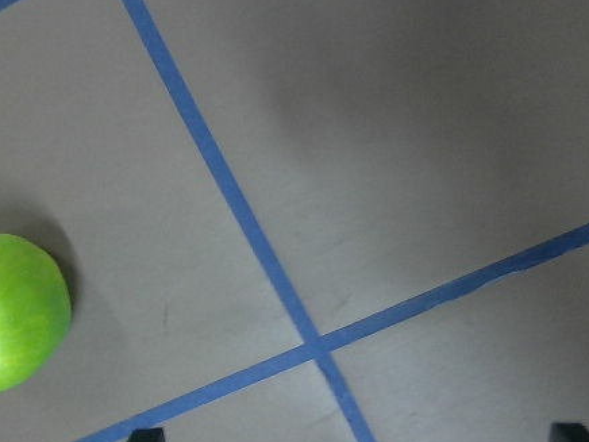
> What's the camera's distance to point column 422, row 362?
34.4 centimeters.
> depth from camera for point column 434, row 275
33.3 centimeters.
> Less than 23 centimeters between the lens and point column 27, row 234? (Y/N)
N.
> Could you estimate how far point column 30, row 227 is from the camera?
34.8 centimeters.
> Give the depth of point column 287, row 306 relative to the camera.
34.4 centimeters.
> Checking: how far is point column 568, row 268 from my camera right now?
32.6 centimeters.
